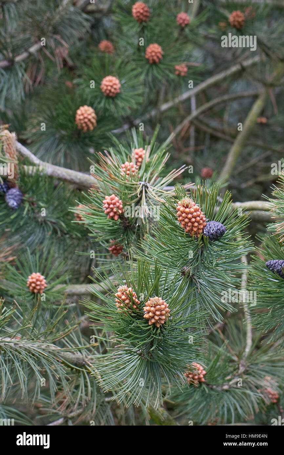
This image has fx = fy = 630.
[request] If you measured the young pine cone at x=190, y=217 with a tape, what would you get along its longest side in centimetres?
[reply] 3.7 cm
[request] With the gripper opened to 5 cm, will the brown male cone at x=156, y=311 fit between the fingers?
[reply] yes
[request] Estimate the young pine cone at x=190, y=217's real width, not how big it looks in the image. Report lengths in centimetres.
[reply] 2.3 cm
